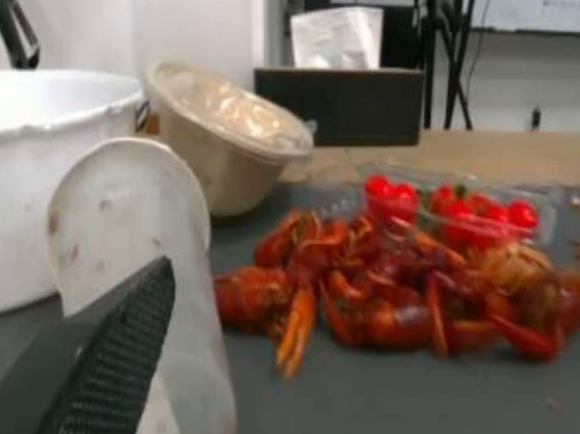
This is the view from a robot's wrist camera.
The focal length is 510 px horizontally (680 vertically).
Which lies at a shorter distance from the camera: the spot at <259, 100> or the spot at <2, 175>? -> the spot at <2, 175>
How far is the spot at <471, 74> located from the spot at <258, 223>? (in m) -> 2.549 m
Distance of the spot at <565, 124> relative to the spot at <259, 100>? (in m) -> 2.786 m
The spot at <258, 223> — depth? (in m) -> 0.456 m
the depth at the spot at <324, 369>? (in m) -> 0.280 m
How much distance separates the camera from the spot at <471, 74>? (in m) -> 2.709 m
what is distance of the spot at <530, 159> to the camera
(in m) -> 0.645 m
